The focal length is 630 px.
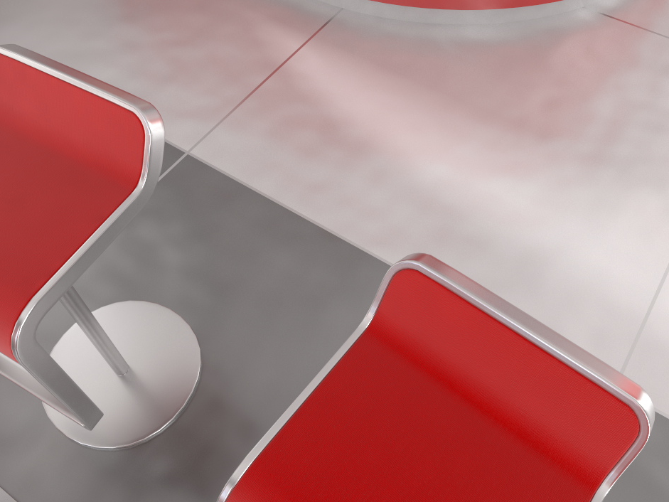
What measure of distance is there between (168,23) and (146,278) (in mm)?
1193

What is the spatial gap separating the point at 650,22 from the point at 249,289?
1.94m

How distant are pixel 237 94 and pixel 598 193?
1293 millimetres

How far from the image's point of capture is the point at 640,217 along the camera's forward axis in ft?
6.47

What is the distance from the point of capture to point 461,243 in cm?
193

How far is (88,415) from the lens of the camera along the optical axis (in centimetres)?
126

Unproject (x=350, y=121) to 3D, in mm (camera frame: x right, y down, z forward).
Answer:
(58, -454, 2213)

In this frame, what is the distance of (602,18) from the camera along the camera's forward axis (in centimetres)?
252

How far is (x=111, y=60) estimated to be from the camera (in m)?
2.41

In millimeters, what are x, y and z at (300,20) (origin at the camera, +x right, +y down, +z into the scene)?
(-137, -924, 2526)

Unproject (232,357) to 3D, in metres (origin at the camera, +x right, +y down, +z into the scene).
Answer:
(-0.28, 0.29, 1.73)

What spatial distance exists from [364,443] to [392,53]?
1.87 metres

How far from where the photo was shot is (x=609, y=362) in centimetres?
171

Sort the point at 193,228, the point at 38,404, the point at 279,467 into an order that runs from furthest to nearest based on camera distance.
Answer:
the point at 193,228, the point at 38,404, the point at 279,467

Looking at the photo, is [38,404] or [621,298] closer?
[38,404]

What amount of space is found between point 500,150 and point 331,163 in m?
0.58

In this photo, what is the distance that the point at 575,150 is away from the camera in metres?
2.13

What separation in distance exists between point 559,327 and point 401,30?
1359 mm

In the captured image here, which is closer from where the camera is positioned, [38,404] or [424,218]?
[38,404]

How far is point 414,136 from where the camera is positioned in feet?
7.13

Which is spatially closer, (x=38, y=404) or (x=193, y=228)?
(x=38, y=404)

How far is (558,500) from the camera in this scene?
2.67 feet

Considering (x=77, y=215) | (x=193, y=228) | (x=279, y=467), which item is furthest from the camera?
(x=193, y=228)
